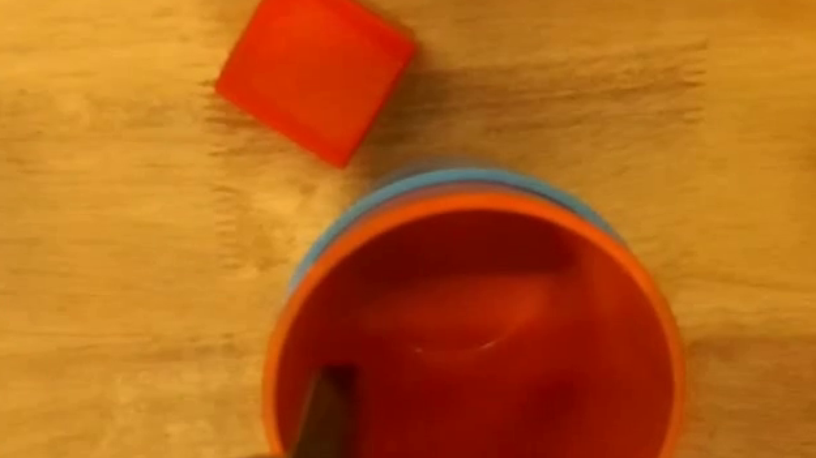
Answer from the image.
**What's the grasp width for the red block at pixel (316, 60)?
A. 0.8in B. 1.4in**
B.

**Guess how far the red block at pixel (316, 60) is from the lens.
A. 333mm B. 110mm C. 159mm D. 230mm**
D.

